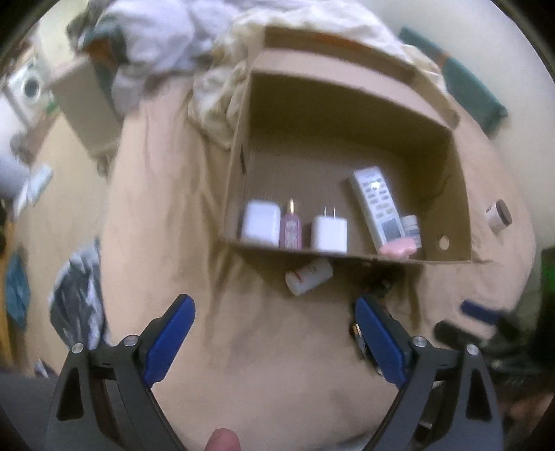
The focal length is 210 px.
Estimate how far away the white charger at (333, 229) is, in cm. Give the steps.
Physical size ≈ 4.3 cm
Endpoints: (311, 229), (347, 230)
Apparent size = √((347 − 311)² + (230 − 229)²) = 36 px
Distance = focal length × physical size / apparent size = 210 × 4.3 / 36 = 25.1 cm
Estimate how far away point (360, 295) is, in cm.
24.0
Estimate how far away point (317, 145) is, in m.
0.286
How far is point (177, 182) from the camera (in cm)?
26.4
